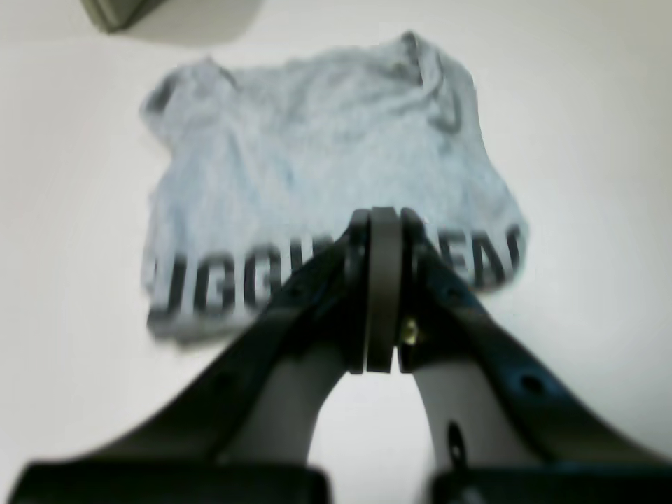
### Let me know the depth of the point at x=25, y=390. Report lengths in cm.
21 centimeters

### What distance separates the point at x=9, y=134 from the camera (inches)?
13 inches

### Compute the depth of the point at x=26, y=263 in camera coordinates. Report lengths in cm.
25 centimeters

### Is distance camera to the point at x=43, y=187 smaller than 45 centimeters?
Yes

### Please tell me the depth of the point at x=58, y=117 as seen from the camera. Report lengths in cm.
33 centimeters

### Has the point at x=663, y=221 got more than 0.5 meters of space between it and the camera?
No

